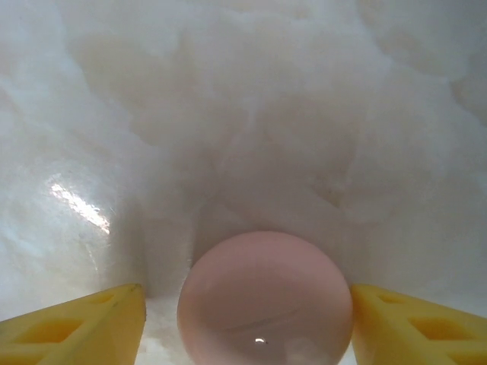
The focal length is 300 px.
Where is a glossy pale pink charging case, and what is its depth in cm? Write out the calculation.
Location: (264, 299)
Endpoints: (179, 298), (350, 298)
Apparent span = 350 - 179 = 171 px
Actual span ~ 4.8 cm
Distance = focal length * actual span / apparent span = 300 * 4.8 / 171 = 8.4 cm
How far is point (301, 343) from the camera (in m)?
0.080
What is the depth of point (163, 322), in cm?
10.0
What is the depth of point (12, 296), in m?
0.098
